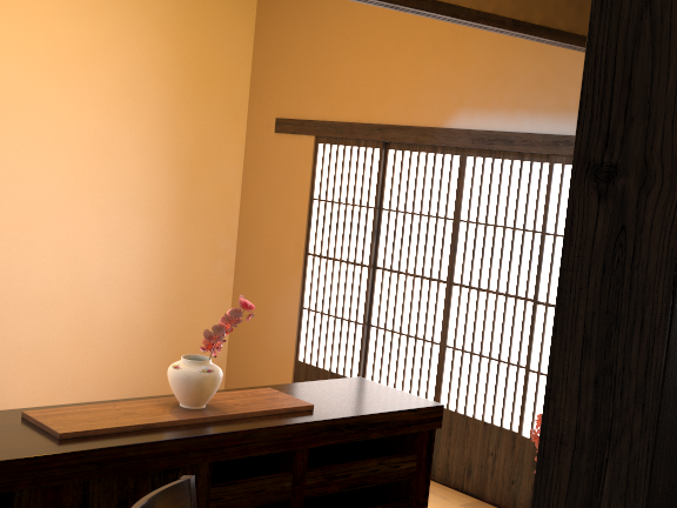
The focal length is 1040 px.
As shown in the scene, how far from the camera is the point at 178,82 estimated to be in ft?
23.9

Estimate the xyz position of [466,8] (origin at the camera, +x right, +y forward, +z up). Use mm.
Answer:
(482, 3969, 928)

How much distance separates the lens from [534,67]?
5.73 m

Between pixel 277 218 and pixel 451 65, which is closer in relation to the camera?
pixel 451 65

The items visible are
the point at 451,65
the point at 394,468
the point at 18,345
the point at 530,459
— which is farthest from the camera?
the point at 18,345

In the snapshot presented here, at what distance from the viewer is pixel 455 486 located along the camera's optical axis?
20.3 feet

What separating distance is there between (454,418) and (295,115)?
7.97 feet

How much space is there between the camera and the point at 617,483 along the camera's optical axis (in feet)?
2.64

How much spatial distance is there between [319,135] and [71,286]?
1.95 meters

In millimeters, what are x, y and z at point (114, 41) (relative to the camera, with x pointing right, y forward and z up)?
(-1490, 6917, 1410)

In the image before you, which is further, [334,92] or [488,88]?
[334,92]

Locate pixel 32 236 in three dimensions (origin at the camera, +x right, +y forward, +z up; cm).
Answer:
(-198, 672, 11)

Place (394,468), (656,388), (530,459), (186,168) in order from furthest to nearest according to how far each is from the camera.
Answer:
1. (186,168)
2. (530,459)
3. (394,468)
4. (656,388)

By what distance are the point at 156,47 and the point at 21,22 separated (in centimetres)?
98

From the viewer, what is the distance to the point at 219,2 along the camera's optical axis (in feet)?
24.3

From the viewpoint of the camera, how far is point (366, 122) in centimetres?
674

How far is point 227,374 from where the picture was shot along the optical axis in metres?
7.88

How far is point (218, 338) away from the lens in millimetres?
3571

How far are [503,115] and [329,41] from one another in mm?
1630

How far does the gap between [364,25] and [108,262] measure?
2352 millimetres

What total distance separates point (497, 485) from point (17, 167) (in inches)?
140

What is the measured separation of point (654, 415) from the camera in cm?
78

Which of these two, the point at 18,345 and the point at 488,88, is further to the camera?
the point at 18,345
